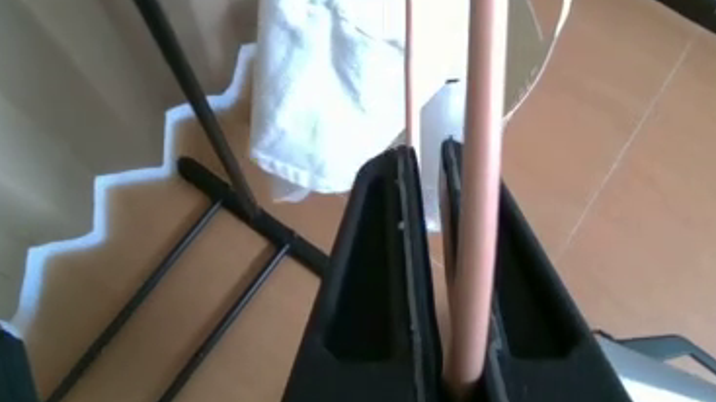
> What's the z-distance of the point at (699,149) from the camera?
Approximately 134.6 cm.
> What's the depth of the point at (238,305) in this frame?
Approximately 122.3 cm.
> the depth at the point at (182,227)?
Approximately 128.5 cm.
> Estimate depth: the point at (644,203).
Approximately 130.6 cm.
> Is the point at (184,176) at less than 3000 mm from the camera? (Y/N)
Y.
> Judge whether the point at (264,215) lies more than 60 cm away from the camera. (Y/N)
Y.
